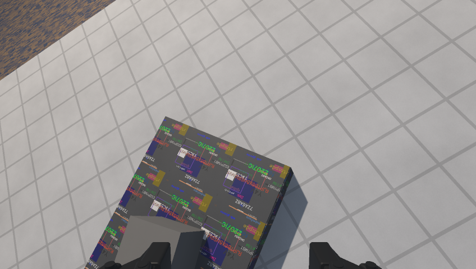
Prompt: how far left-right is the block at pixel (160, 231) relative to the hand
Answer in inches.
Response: Left by 2.4 inches

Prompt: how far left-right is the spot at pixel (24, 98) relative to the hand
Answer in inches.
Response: Left by 13.3 inches

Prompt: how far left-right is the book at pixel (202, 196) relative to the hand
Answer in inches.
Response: Left by 1.4 inches

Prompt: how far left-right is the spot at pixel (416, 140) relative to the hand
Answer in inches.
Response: Right by 6.5 inches

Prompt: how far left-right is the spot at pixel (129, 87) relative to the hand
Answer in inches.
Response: Left by 6.0 inches

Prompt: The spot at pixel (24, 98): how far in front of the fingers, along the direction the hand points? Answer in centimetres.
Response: 28.1 centimetres

